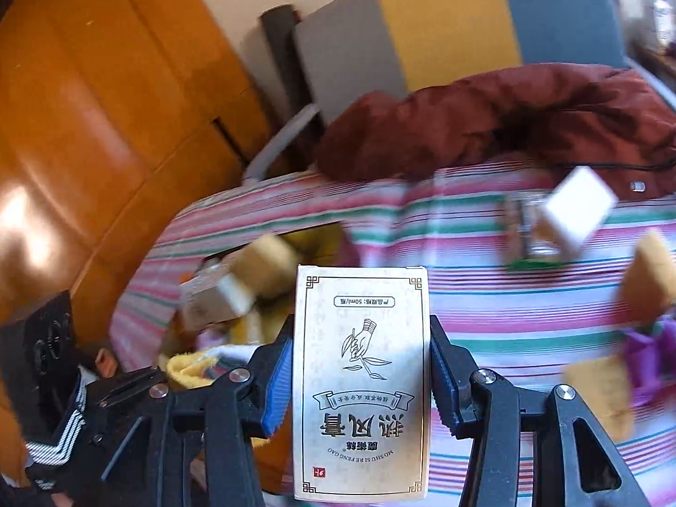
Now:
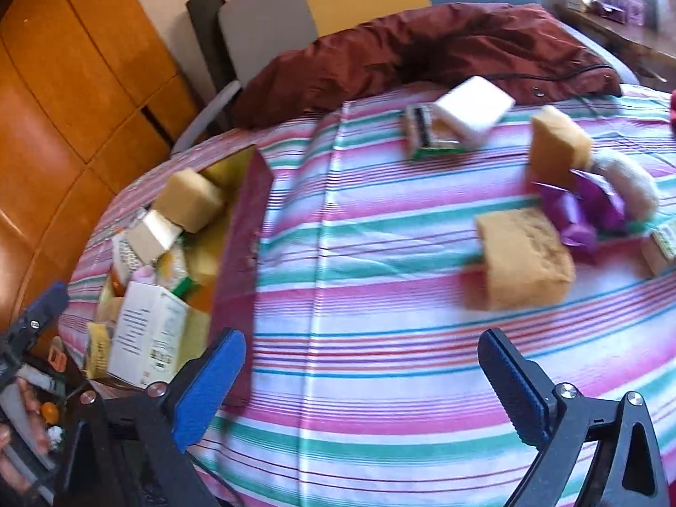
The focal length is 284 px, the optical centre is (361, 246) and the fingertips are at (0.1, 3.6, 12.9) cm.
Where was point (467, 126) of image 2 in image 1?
[569, 234]
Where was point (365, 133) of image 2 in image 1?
[460, 219]
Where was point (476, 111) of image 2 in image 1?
[580, 217]
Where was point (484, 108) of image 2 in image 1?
[588, 213]
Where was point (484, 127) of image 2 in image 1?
[585, 235]
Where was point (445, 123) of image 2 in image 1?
[548, 228]
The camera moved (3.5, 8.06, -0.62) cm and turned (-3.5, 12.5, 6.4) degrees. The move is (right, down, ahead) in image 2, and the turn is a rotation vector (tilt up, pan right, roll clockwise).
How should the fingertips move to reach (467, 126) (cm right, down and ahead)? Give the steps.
Match in image 1: (569, 234)
Lens distortion: too large to triangulate
Estimated depth ≈ 25.4 cm
Right of the camera ≈ 10.7 cm
Down from the camera ≈ -12.1 cm
From the fingertips = (right, down, depth) − fingertips = (10.7, -12.1, 25.4) − (0.1, 3.6, 12.9) = (10.6, -15.7, 12.5) cm
Between the fingers? no
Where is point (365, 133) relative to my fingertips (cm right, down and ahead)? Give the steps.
Match in image 1: (460, 219)
Lens distortion: too large to triangulate
Estimated depth ≈ 33.1 cm
Right of the camera ≈ 0.6 cm
Down from the camera ≈ -14.0 cm
From the fingertips = (right, down, depth) − fingertips = (0.6, -14.0, 33.1) − (0.1, 3.6, 12.9) = (0.5, -17.6, 20.2) cm
Between the fingers? no
